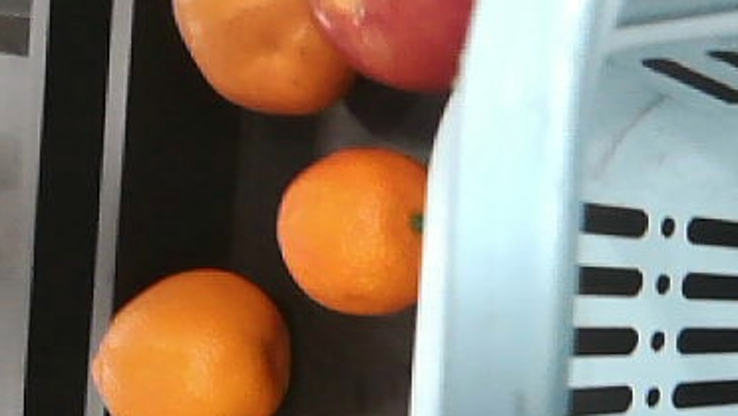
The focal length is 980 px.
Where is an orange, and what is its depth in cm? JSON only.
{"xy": [193, 361], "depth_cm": 46.2}
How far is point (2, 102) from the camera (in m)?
0.791
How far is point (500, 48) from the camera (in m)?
0.081
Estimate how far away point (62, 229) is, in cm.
59.8
